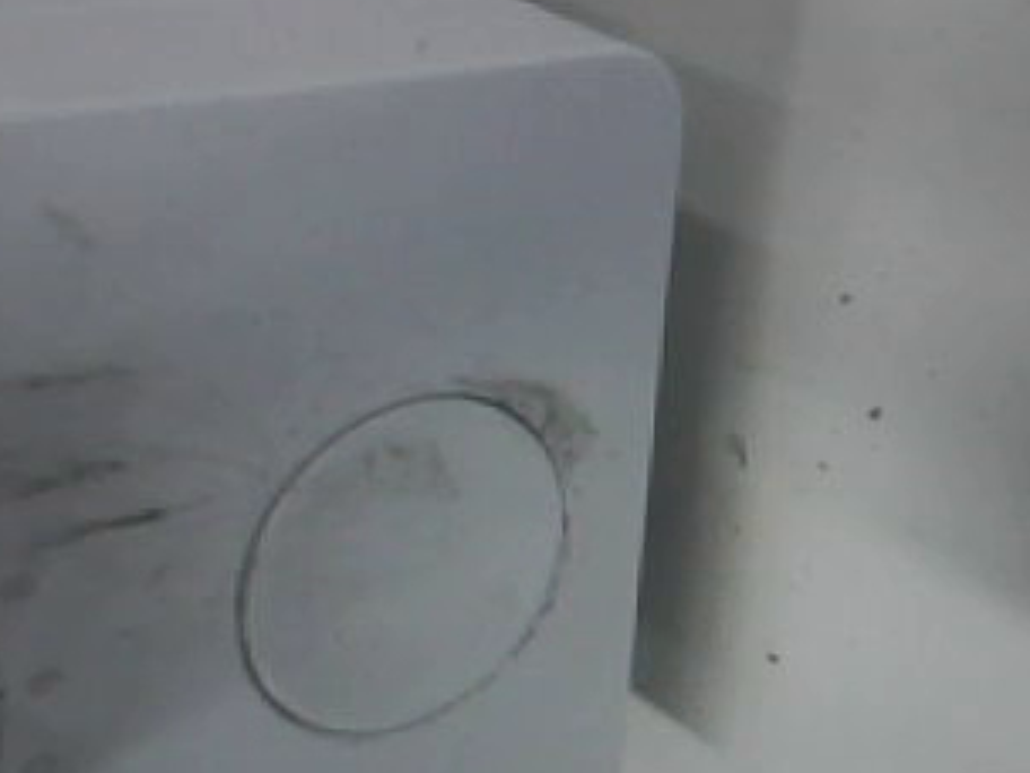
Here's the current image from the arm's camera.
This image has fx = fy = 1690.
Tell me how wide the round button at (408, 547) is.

Close to 3.5 centimeters.

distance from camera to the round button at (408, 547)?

Roughly 15.6 centimeters.

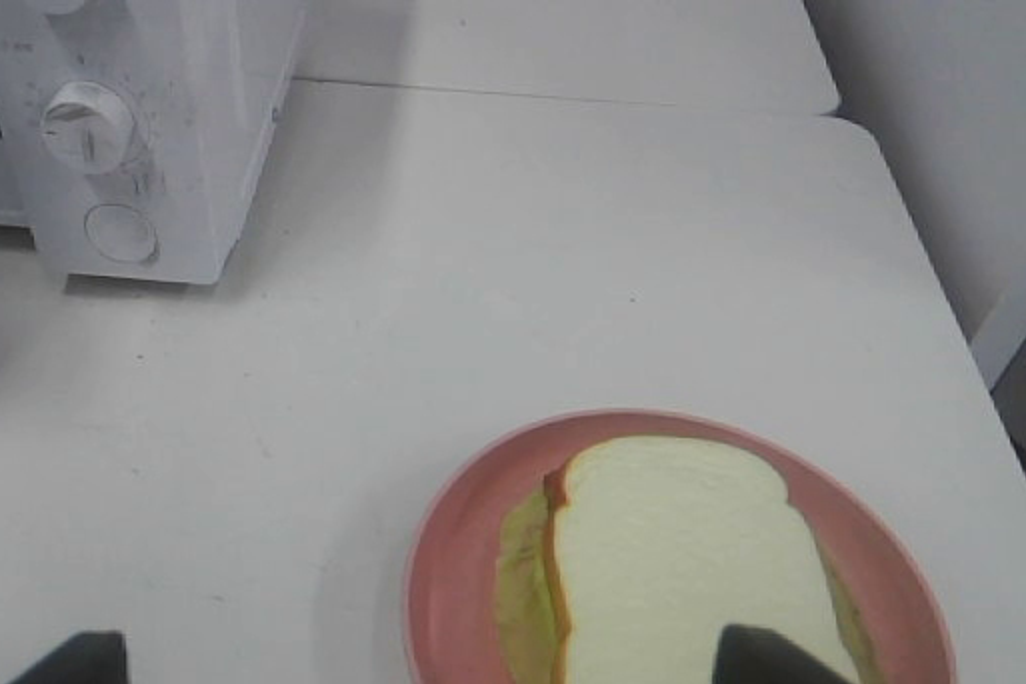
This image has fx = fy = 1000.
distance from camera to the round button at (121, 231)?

Roughly 50.1 centimeters.

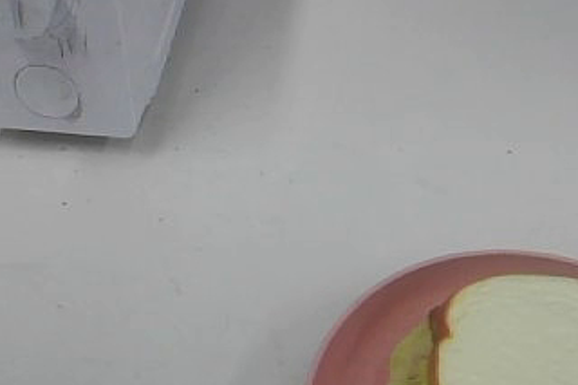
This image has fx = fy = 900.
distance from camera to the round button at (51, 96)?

Roughly 50.4 centimeters.

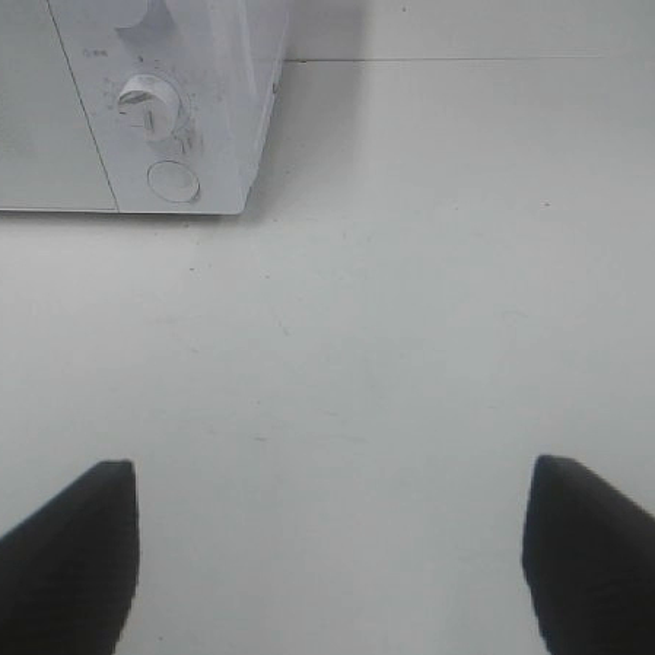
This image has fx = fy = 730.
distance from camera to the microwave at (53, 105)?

Roughly 47.3 centimeters.

